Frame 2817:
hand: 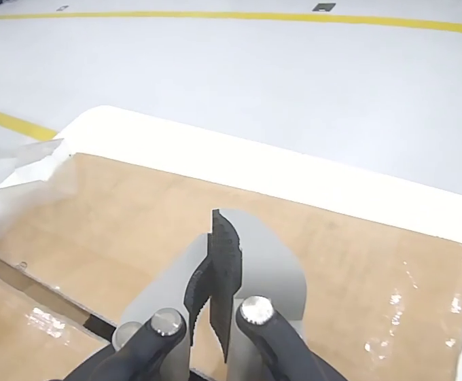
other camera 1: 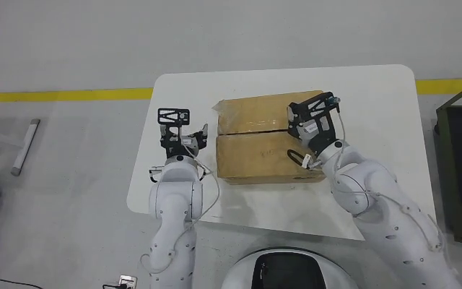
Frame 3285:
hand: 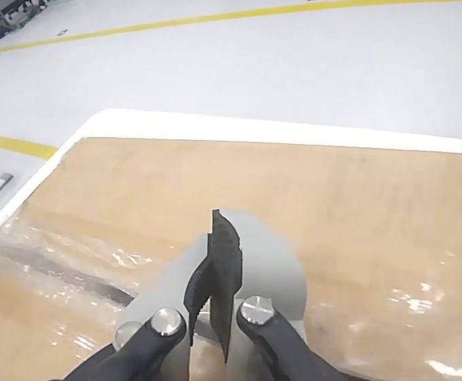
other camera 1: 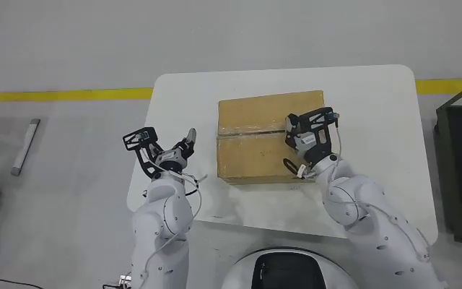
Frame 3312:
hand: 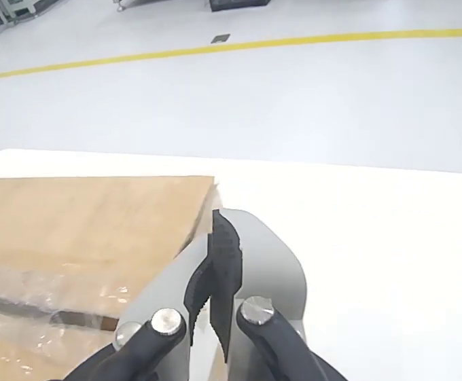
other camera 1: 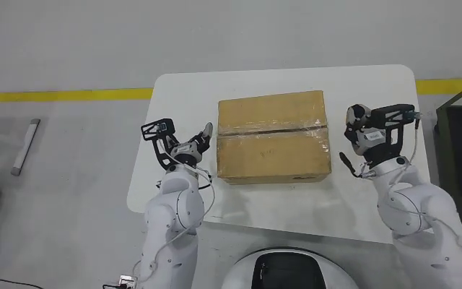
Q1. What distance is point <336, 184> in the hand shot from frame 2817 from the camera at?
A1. ~0.419 m

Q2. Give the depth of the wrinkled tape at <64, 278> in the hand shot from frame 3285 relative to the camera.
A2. ~0.182 m

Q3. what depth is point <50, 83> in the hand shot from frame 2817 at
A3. ~2.240 m

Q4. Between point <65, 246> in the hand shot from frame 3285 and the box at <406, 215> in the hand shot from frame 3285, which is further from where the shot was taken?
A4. point <65, 246> in the hand shot from frame 3285

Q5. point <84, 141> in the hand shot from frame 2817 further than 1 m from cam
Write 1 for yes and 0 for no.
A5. 0

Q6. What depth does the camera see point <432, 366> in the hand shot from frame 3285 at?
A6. ~0.101 m

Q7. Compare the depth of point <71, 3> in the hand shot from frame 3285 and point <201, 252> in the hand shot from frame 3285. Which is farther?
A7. point <71, 3> in the hand shot from frame 3285

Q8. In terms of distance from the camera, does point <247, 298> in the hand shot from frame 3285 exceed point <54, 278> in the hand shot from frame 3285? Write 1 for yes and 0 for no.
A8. 0

